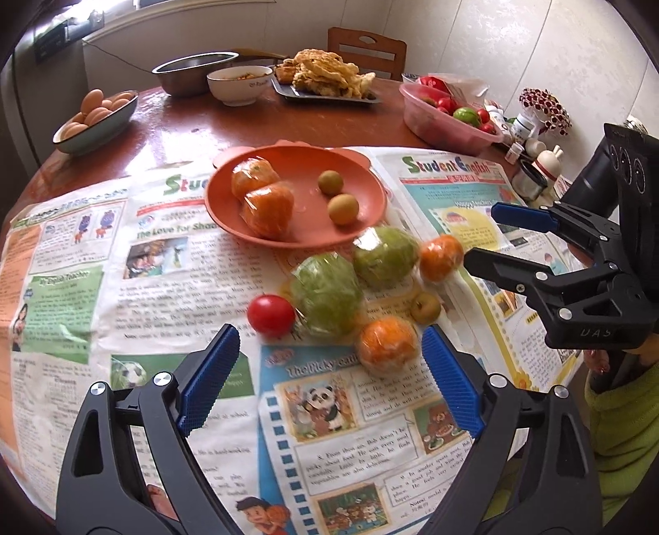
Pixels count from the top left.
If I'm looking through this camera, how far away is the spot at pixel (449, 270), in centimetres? 18.2 cm.
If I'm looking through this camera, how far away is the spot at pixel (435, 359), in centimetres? 9.8 cm.
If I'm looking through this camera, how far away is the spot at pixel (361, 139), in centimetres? 33.4 cm.
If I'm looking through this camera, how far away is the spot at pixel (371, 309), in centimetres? 18.4 cm.
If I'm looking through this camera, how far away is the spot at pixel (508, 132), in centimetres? 43.7 cm.
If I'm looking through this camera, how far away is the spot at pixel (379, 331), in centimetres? 14.0 cm.
